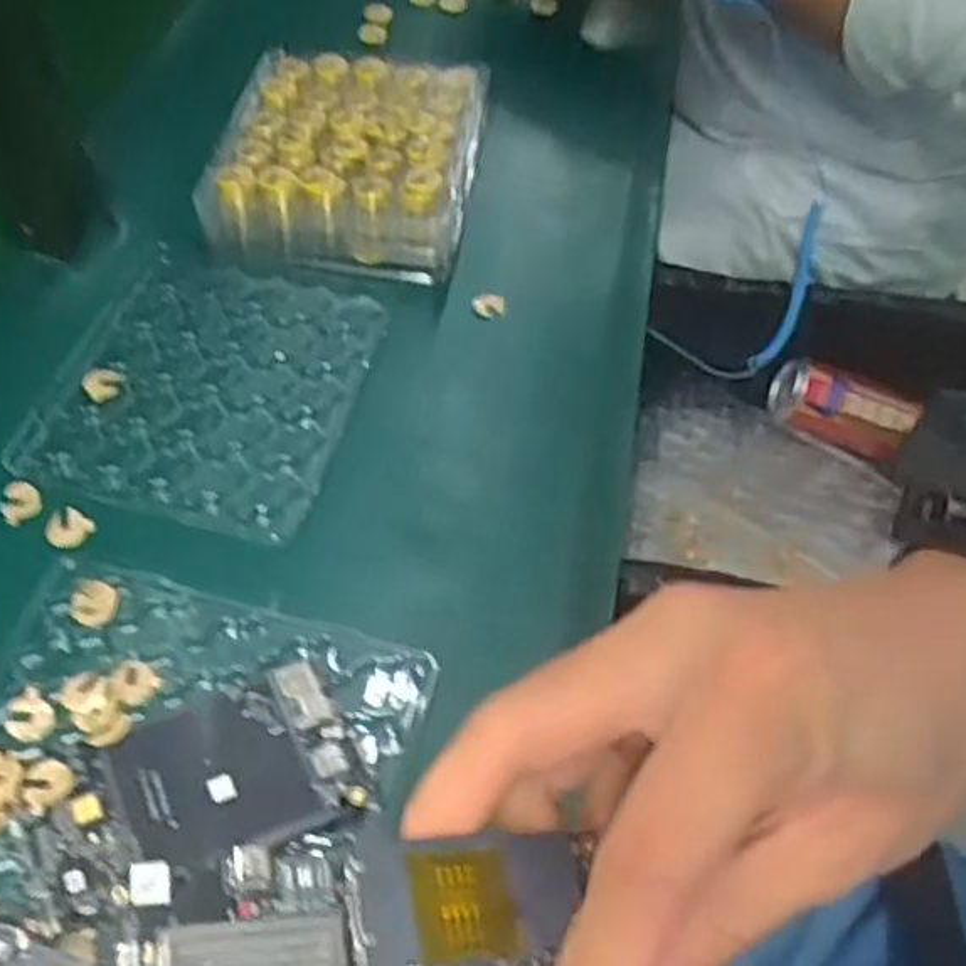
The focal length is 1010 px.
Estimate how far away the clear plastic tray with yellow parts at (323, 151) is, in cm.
60.2
